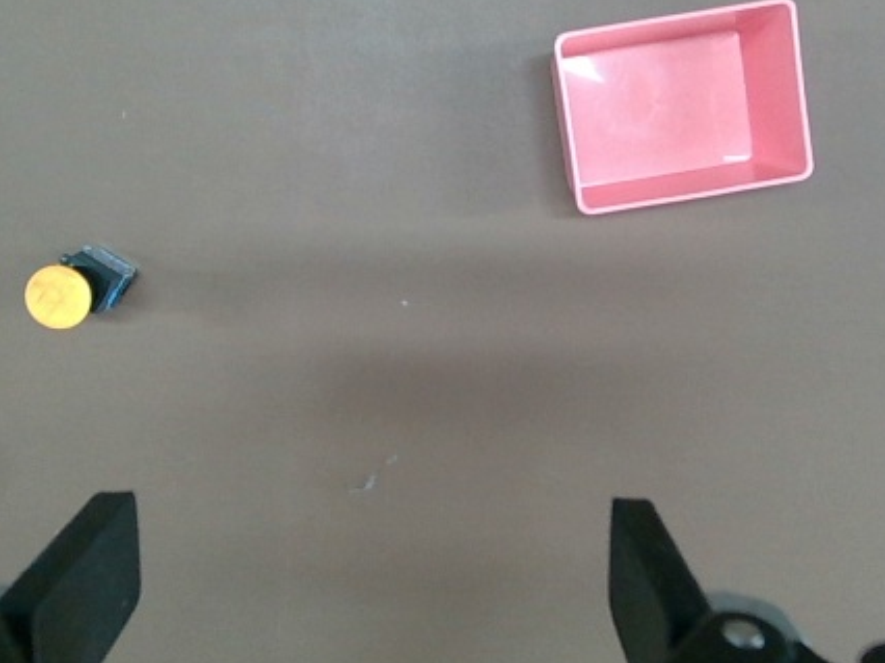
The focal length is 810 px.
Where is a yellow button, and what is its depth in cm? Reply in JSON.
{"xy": [59, 296], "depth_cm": 47.7}
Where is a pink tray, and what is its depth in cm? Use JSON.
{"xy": [682, 107], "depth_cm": 54.1}
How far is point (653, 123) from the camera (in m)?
0.54
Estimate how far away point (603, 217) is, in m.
0.55
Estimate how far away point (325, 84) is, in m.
0.54
